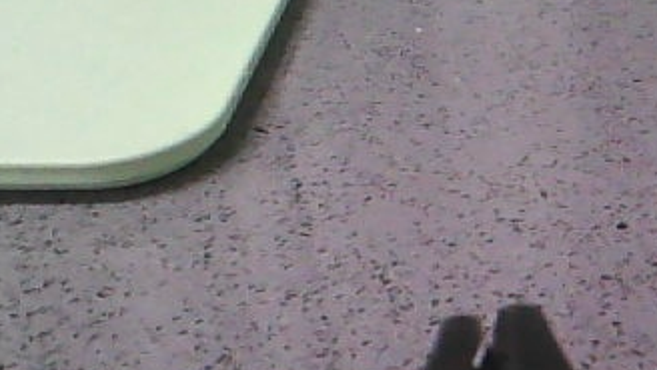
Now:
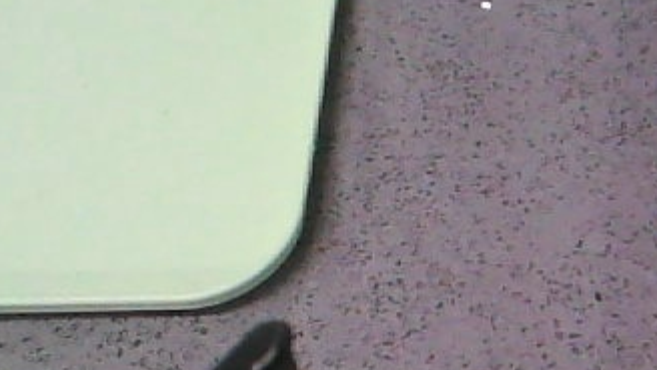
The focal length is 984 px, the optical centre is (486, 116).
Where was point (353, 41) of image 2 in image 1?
[301, 34]
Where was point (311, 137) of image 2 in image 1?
[245, 68]
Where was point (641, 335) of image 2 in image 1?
[591, 220]
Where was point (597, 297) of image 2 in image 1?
[543, 194]
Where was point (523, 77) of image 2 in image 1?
[471, 56]
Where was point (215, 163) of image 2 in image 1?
[139, 97]
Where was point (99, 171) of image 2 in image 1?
[12, 100]
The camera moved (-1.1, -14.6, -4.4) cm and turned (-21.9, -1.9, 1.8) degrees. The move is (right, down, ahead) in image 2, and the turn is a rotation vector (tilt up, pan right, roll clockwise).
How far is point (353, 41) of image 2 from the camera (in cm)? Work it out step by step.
Same point in image 1: (301, 34)
Lens distortion: small
With the camera's turn undone = (301, 34) rotated by (21.9, 1.9, -1.8) degrees = (307, -370)
Shift in y = -370 - 41 = -411 px
Pixels from centre = -370 - 116 = -486 px
Depth = (focal length · move down - pixels from centre · move ahead) / shift = (984 · (-14.6) - (-486) · (-4.4)) / (-411) = (-14366.4 - 2138.4) / (-411) = -16504.8 / (-411) = 40.2 cm
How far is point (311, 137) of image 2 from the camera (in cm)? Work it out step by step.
Same point in image 1: (245, 68)
Lens distortion: small
With the camera's turn undone = (245, 68) rotated by (21.9, 1.9, -1.8) degrees = (250, -326)
Shift in y = -326 - 137 = -463 px
Pixels from centre = -326 - 116 = -442 px
Depth = (focal length · move down - pixels from centre · move ahead) / shift = (984 · (-14.6) - (-442) · (-4.4)) / (-463) = (-14366.4 - 1944.8) / (-463) = -16311.2 / (-463) = 35.2 cm
